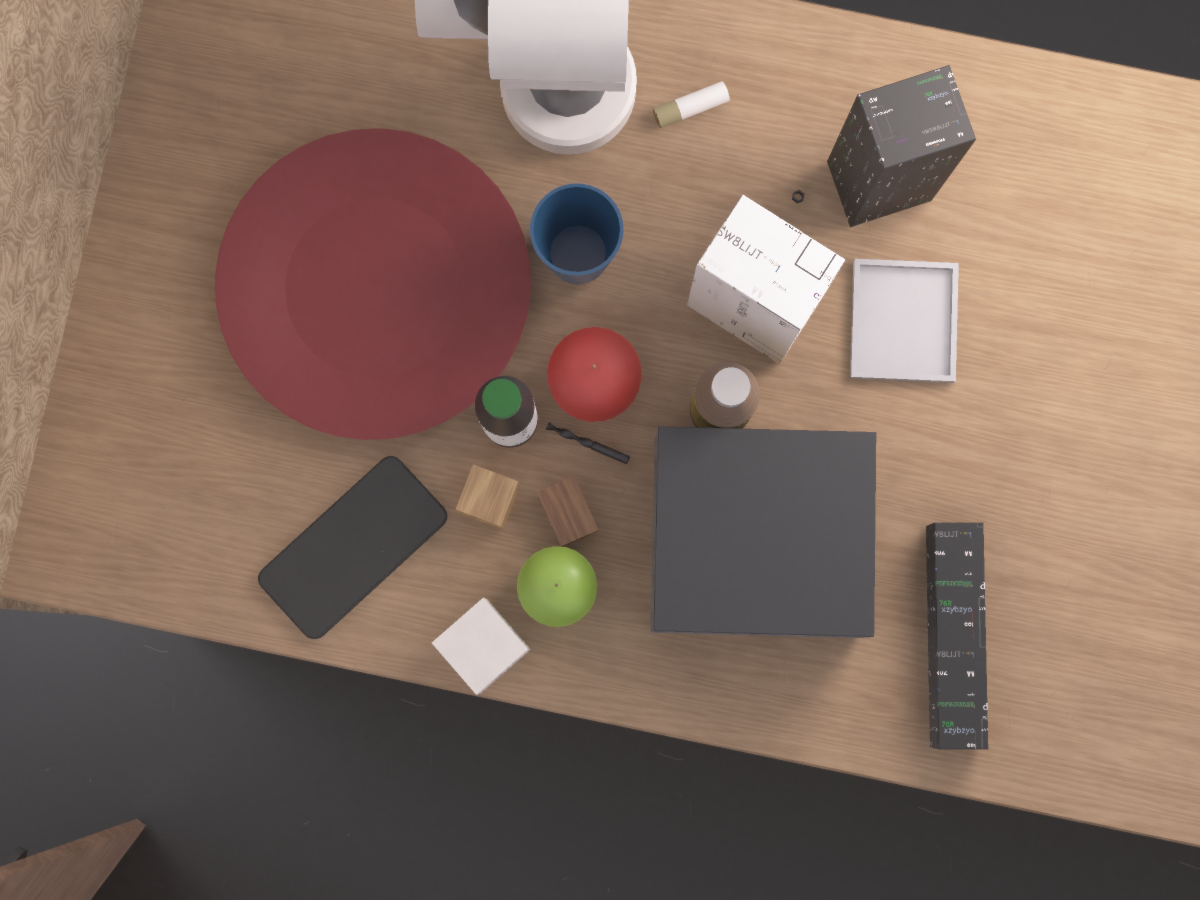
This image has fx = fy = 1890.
The photo places the tray at (904, 320) at a depth of 5.3 ft.
From the viewpoint of this photo, the battery at (691, 104) is 5.4 ft away.
The z-distance from the camera to the bottle at (506, 411) is 4.9 ft.
